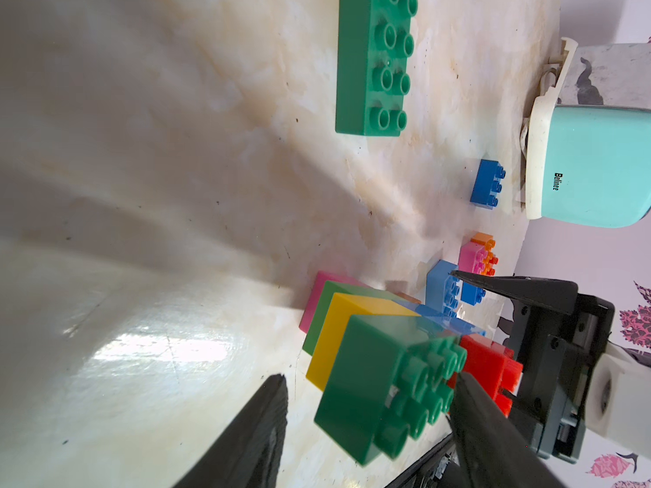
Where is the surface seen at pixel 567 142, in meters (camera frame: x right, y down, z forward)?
(0.357, -0.140, 0.380)

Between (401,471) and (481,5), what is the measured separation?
47.2 cm

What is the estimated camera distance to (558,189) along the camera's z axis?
0.450m

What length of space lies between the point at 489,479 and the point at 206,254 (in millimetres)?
106

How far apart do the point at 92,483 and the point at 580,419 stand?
0.244m

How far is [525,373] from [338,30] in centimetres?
25.3

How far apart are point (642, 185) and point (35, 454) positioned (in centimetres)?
61.8

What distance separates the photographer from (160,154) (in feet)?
0.312

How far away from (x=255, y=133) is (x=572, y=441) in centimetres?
24.9

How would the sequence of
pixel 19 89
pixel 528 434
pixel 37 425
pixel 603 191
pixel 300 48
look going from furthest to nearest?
pixel 603 191
pixel 528 434
pixel 300 48
pixel 37 425
pixel 19 89

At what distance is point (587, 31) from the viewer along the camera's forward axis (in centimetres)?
46.5

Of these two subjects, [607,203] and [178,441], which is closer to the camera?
[178,441]

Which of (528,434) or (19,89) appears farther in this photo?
(528,434)

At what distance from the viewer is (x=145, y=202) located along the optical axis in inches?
3.80

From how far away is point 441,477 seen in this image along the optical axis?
470 mm

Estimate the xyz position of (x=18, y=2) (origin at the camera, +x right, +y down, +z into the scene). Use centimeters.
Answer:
(-6.4, -4.8, 6.9)

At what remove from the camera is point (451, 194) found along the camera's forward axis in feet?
0.880

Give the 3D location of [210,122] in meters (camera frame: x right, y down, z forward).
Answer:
(-0.037, -0.038, 0.102)

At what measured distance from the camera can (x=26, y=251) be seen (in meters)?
0.083

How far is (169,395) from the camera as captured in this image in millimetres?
120

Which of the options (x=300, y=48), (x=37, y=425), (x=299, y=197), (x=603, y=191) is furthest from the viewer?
(x=603, y=191)

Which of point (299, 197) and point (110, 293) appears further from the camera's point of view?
point (299, 197)

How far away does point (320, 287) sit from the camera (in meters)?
0.159
